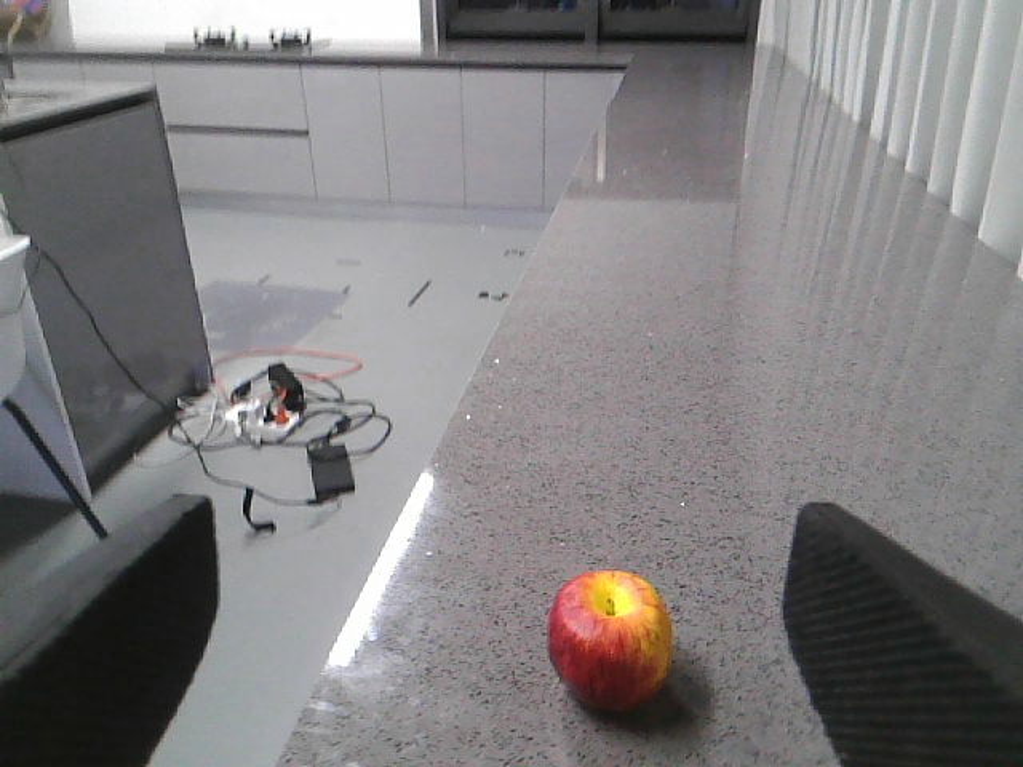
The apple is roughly 6.9 cm across.
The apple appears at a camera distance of 42.8 cm.
